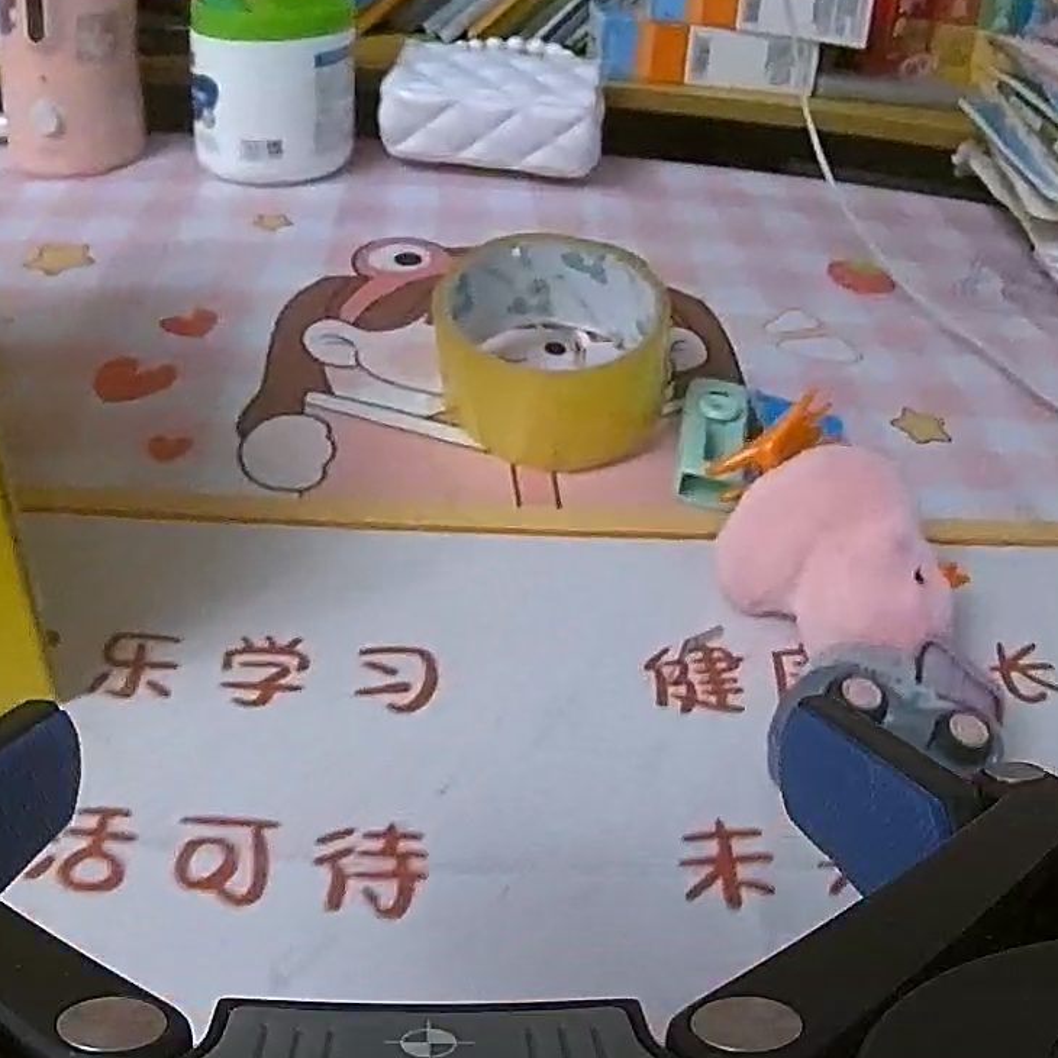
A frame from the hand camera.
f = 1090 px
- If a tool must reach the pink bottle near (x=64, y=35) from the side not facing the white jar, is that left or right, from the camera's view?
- Left
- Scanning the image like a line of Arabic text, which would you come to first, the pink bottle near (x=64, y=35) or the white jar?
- The white jar
